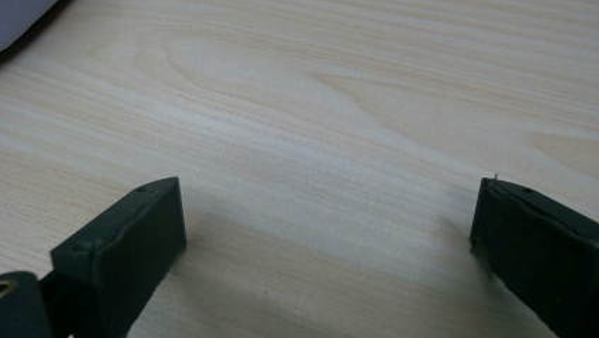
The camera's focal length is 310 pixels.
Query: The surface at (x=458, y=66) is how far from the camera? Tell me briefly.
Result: The camera is 13.5 cm from the surface at (x=458, y=66).
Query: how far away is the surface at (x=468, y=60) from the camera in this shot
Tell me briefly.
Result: Its depth is about 13.6 cm.
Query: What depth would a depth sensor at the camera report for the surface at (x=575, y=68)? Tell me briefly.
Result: It's 13.3 cm away.
